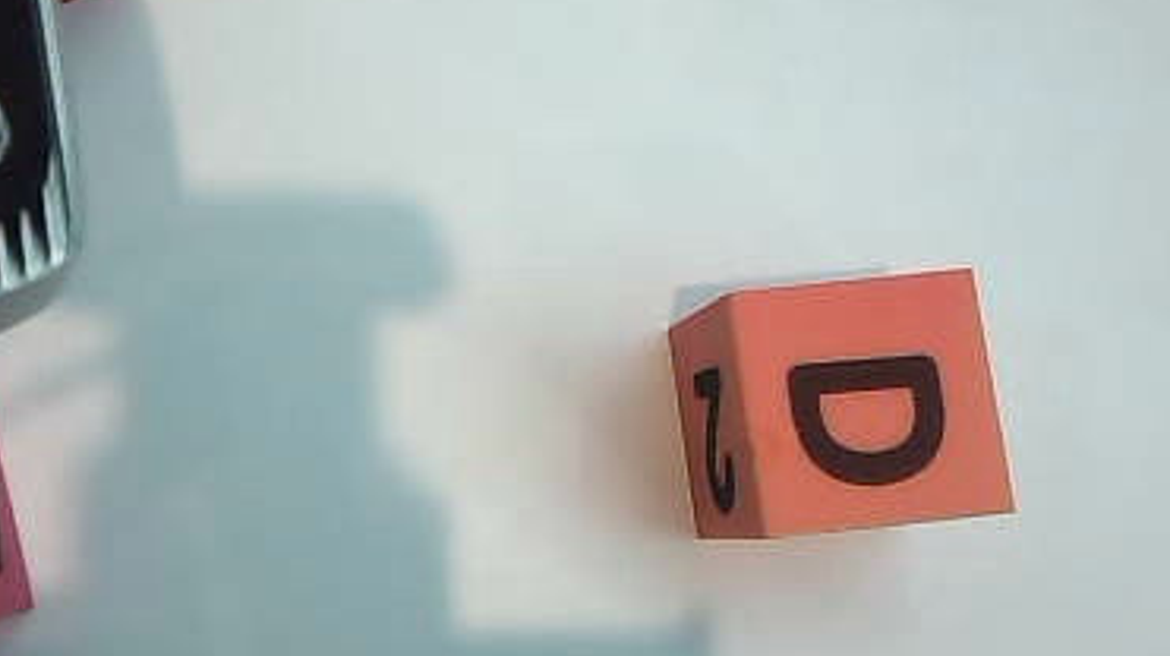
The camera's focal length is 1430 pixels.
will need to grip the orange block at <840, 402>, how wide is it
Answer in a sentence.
The true width of the orange block at <840, 402> is 0.066 metres.
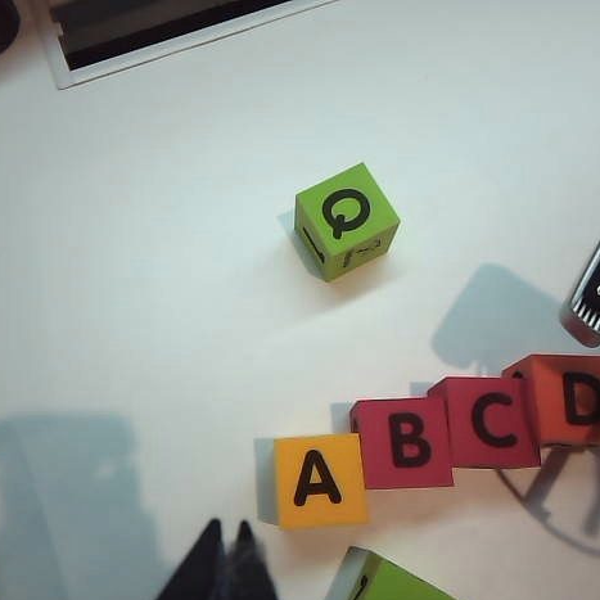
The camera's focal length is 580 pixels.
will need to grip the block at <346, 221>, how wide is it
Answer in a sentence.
The true width of the block at <346, 221> is 0.065 metres.
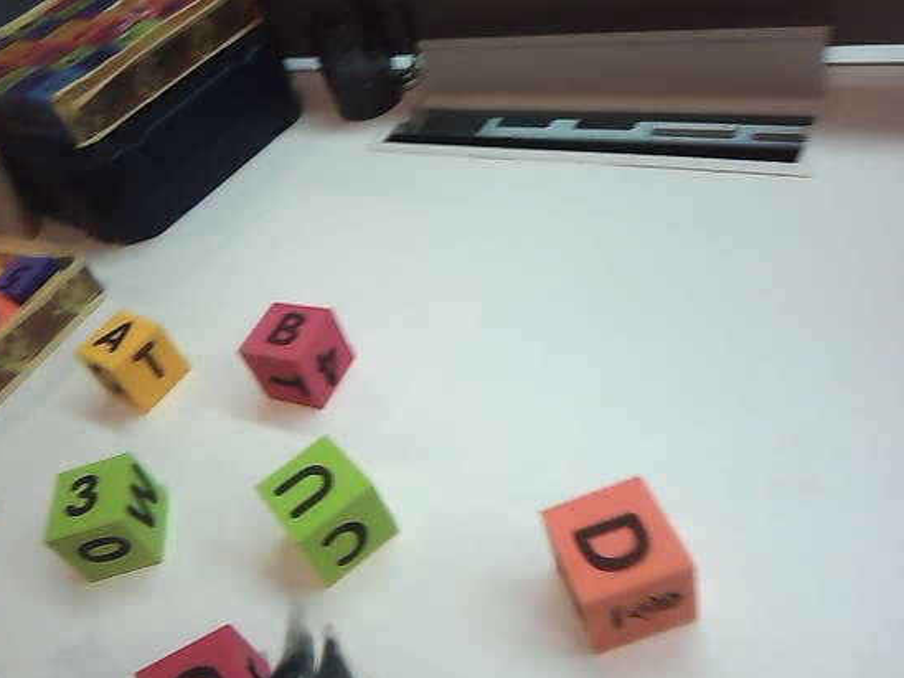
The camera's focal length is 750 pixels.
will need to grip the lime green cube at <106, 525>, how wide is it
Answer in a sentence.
The true width of the lime green cube at <106, 525> is 0.073 metres.
